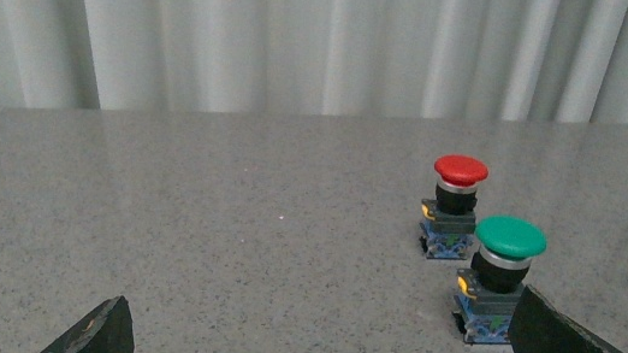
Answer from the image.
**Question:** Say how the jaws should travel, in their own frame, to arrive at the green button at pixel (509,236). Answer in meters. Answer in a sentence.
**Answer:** In the gripper frame, the offset from the fingertips to the green button at pixel (509,236) is 0.127 meters to the right, 0.084 meters down and 0.149 meters forward.

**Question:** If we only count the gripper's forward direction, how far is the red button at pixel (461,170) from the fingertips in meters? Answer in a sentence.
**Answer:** The axial distance from the jaws to the red button at pixel (461,170) is 0.234 meters.

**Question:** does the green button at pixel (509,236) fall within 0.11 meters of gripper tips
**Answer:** Nope.

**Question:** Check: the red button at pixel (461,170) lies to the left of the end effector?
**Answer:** Nope.

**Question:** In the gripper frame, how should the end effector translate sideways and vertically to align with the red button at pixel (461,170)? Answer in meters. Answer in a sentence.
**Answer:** To center the red button at pixel (461,170) on the tool axis, the gripper moves 0.128 meters to the right and 0.083 meters down.

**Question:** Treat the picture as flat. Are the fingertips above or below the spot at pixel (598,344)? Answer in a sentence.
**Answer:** In the picture, the fingertips are above the spot at pixel (598,344).

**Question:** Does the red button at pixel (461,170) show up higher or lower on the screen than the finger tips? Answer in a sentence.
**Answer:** The red button at pixel (461,170) is higher in the picture.

